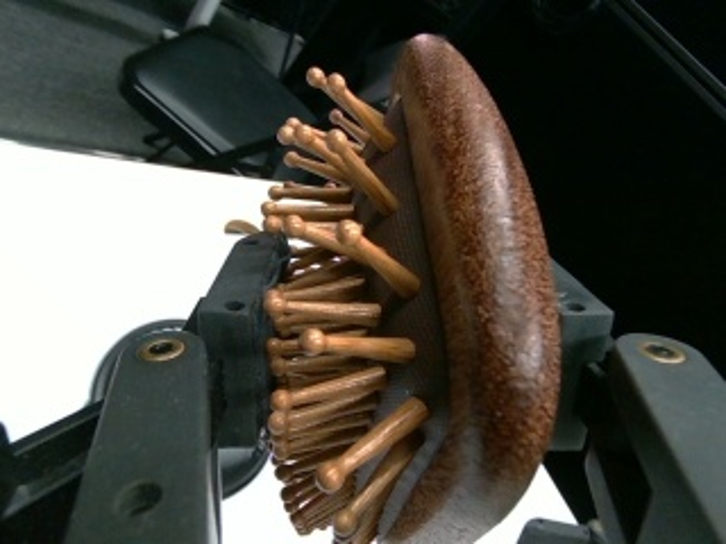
In this picture, how far from the camera is point (230, 522)? Roughly is fine. Answer: 306mm
Roughly how far is point (60, 245) from point (334, 282) in the actual scene? Roughly is fine. Answer: 320mm
Which has the larger distance to the camera, point (570, 116) or point (60, 245)? Answer: point (570, 116)
How far is point (62, 89) from me, looking through this camera? Roughly is fine. Answer: 1323mm
how about point (615, 255), is it farther than 2000mm from the camera
True or false? Answer: false
Check which of point (661, 273) and point (334, 282) is farther from the camera. Answer: point (661, 273)
